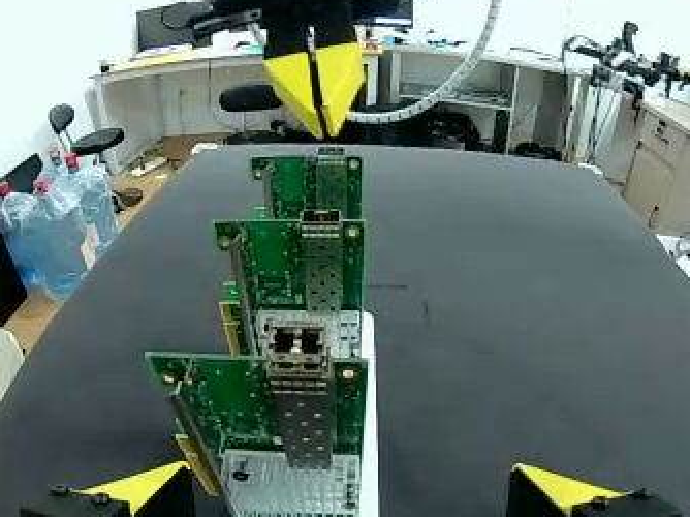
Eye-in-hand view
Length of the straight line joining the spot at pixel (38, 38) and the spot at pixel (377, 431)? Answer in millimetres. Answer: Approximately 2649 millimetres.
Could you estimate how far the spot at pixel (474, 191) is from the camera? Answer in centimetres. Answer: Approximately 56.0 centimetres.
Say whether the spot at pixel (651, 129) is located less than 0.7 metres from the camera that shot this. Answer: No.
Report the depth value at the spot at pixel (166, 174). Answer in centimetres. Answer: Approximately 257.1 centimetres.
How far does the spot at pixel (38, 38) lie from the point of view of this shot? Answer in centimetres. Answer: Approximately 173.9 centimetres.
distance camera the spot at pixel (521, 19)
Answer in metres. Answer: Approximately 2.441 metres.
